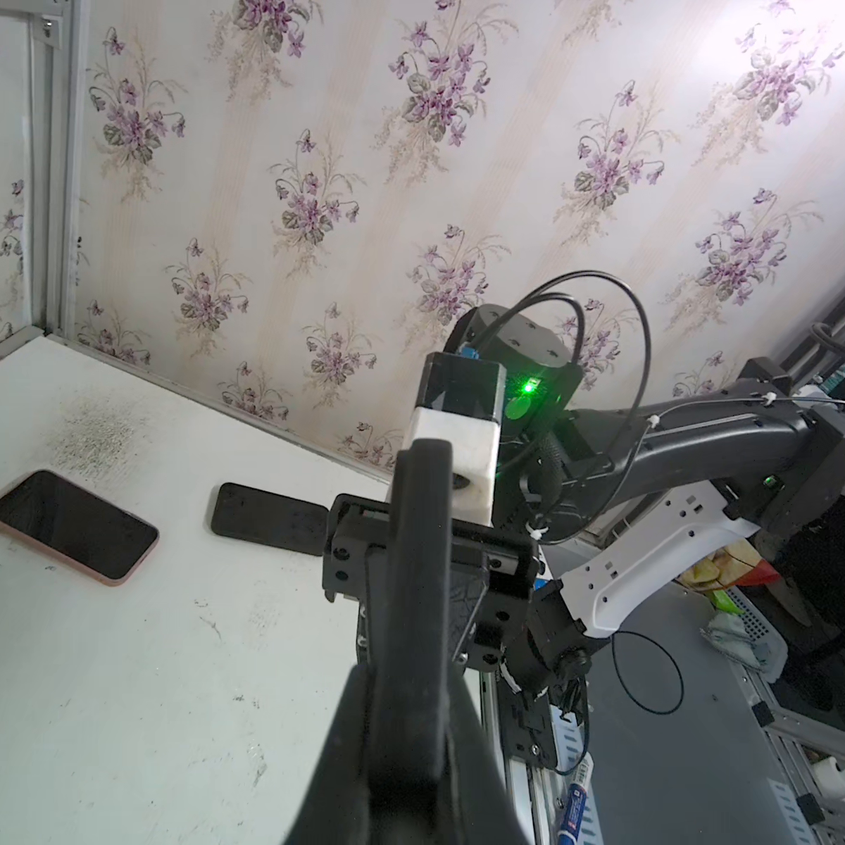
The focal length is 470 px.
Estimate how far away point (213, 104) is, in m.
0.592
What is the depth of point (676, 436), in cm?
34.5
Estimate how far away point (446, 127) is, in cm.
59.4
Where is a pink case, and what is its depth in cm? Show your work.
Pixel: (72, 524)
Opposite edges: (6, 491), (142, 560)
Apparent span = √((142 − 6)² + (560 − 491)²) = 153 px
Actual span ≈ 15.2 cm
Distance = focal length × actual span / apparent span = 470 × 15.2 / 153 = 46.7 cm
